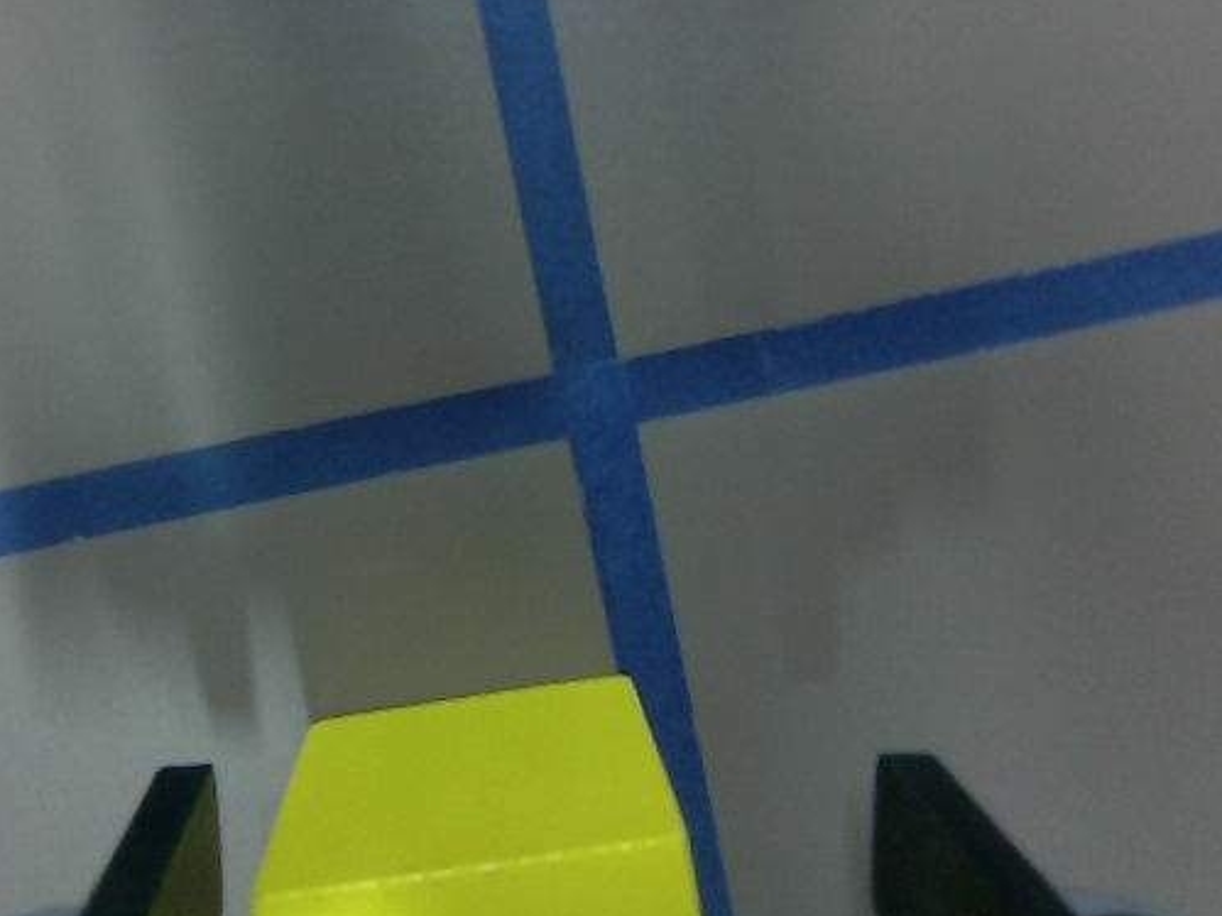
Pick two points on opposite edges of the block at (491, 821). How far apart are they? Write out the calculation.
Real size: about 5.0 cm
Opposite edges: (277, 821), (682, 821)
Size in the image = 682 - 277 = 405 px
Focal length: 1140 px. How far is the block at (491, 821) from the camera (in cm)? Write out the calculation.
Distance from the camera = focal length * real size / size in the image = 1140 * 5.0 / 405 = 14.1 cm
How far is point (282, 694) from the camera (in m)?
0.175
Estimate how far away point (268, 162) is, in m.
0.167
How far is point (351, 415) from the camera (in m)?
0.170
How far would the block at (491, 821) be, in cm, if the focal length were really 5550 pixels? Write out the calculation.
Distance from the camera = focal length * real size / size in the image = 5550 * 5.0 / 405 = 68.5 cm
